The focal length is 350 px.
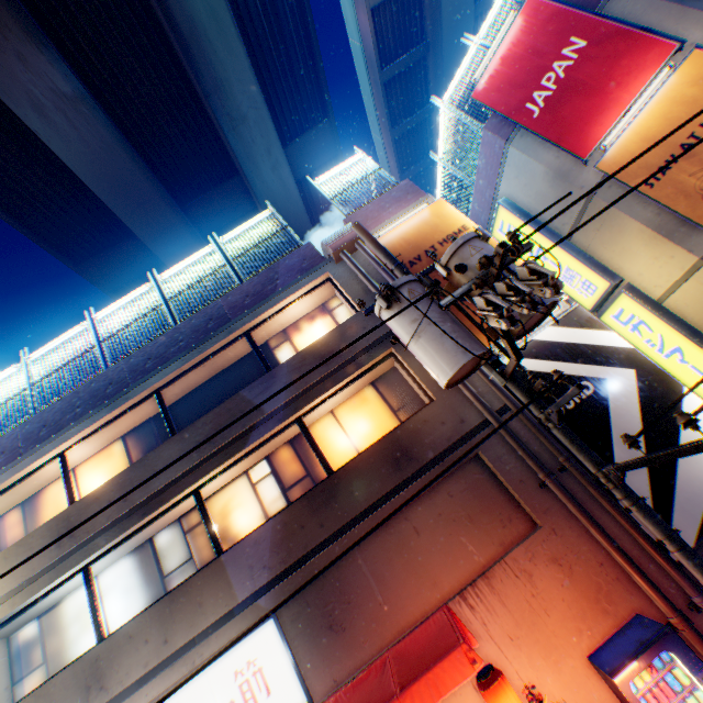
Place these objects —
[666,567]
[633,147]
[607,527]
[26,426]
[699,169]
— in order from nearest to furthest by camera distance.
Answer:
[666,567], [607,527], [699,169], [633,147], [26,426]

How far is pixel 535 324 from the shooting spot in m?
5.29

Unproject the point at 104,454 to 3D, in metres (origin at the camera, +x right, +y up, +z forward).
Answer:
(-6.88, -2.86, 9.80)

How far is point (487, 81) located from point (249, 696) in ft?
53.3

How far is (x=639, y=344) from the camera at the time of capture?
10.5m

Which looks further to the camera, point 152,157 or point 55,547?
point 152,157

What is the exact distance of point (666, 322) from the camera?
9.32m

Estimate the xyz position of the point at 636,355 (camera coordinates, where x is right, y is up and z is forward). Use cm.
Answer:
(586, -8, 723)

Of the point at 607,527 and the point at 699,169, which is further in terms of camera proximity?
the point at 699,169

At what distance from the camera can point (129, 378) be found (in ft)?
31.3

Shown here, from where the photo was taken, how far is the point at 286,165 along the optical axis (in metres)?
20.8

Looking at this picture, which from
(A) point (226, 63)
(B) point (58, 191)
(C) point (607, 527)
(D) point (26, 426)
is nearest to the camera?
(C) point (607, 527)

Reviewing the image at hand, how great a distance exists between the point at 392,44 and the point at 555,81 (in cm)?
1462

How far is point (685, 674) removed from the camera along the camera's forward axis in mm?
4898

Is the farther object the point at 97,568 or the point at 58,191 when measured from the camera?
the point at 58,191

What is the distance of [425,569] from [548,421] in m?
3.90

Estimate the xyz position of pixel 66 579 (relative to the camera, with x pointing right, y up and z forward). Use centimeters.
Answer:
(-625, -499, 770)

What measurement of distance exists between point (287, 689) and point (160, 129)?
22.1 meters

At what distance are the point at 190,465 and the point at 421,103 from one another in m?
25.7

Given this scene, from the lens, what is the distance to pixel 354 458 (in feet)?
24.7

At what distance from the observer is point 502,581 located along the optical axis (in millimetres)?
6180

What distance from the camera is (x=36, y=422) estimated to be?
9453 mm

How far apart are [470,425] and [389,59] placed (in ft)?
73.7
